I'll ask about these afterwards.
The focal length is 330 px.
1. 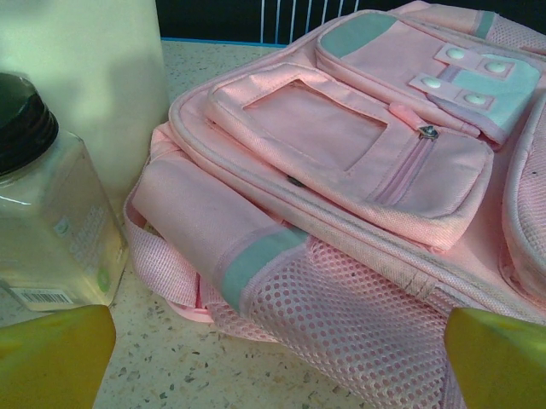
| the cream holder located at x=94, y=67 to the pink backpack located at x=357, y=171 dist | 13.5 centimeters |
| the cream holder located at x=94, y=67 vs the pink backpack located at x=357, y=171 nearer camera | The cream holder |
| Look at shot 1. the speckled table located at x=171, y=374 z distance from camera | 15.0 centimeters |
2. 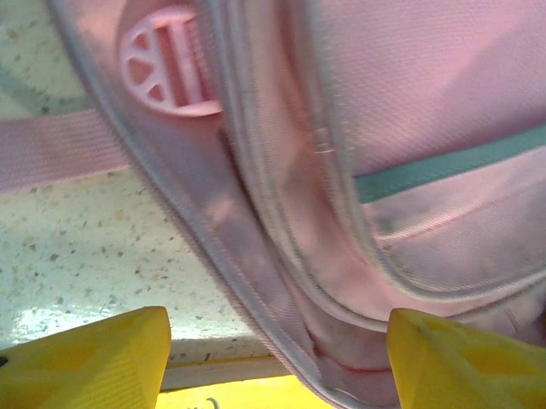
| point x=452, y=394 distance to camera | 6.1 centimeters |
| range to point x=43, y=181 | 12.7 centimeters |
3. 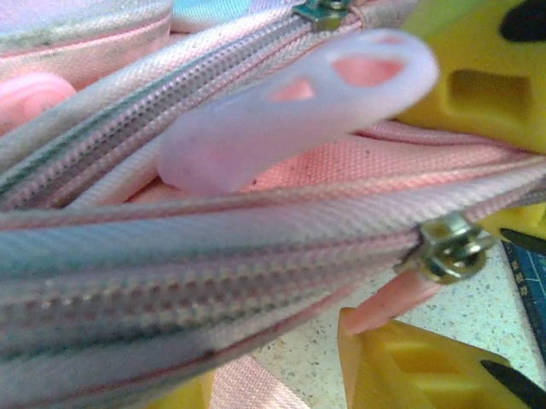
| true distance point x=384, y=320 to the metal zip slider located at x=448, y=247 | 3.2 centimeters |
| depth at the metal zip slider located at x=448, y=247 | 4.4 centimeters |
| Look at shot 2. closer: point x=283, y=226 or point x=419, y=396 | Point x=419, y=396 |
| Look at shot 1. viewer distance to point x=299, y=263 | 13.2 centimeters |
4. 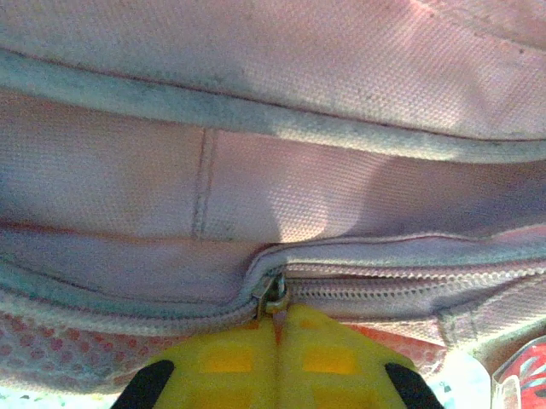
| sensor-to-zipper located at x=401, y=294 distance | 9.5 centimeters |
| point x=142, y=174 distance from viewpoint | 8.2 centimeters |
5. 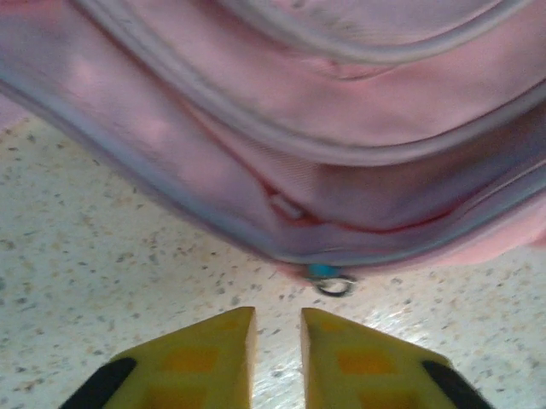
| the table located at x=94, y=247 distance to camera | 12.4 centimeters |
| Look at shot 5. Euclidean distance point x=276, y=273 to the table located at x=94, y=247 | 7.1 centimeters |
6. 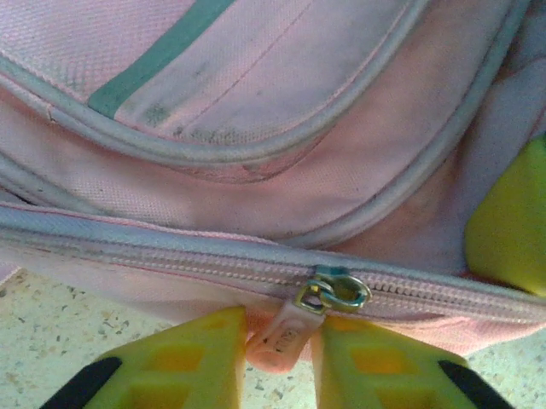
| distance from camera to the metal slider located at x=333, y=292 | 7.2 centimeters |
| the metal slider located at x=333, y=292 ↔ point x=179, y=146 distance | 5.5 centimeters |
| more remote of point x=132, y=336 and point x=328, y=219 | Point x=132, y=336 |
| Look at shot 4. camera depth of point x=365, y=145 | 8.0 centimeters |
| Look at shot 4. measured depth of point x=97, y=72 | 6.9 centimeters |
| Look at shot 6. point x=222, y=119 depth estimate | 9.2 centimeters |
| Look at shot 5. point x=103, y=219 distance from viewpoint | 12.5 centimeters |
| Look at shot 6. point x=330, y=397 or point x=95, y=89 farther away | Point x=95, y=89 |
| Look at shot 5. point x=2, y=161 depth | 11.9 centimeters |
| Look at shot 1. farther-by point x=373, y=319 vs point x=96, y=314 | 3.8 centimeters |
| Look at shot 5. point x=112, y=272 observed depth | 12.5 centimeters |
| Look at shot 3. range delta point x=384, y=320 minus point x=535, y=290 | -13.7 centimeters |
